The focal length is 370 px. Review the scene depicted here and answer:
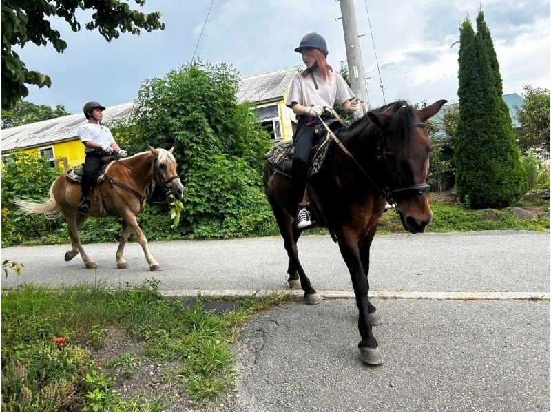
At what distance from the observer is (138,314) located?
367 cm

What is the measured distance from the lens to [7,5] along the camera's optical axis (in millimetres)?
2555

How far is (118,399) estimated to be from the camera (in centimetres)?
249

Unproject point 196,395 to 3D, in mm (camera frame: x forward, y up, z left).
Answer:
(2551, -1305, 544)

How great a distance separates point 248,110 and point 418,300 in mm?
9833

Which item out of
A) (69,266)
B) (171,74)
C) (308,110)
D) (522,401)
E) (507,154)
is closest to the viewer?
(522,401)

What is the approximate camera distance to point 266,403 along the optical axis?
2545 mm

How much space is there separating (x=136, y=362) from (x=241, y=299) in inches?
64.0

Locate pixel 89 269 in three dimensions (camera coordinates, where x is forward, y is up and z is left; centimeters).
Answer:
(703, -121, 354)

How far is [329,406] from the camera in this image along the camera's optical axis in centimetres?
248

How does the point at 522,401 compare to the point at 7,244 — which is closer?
the point at 522,401

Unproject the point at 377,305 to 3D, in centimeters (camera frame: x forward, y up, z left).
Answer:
(407, -110, -113)

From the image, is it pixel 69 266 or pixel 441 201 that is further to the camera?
pixel 441 201

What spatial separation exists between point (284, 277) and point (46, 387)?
3.48 meters

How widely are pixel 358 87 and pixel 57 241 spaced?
394 inches

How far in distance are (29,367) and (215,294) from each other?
219 centimetres

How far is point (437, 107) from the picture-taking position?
280 cm

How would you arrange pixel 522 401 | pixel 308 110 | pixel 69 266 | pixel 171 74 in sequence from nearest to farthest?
pixel 522 401, pixel 308 110, pixel 69 266, pixel 171 74

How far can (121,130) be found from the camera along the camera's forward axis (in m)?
11.9

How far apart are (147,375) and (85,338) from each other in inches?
32.5

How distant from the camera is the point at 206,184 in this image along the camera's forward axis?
33.5 feet

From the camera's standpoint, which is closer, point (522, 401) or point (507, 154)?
point (522, 401)

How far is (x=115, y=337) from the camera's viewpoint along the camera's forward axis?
335 centimetres
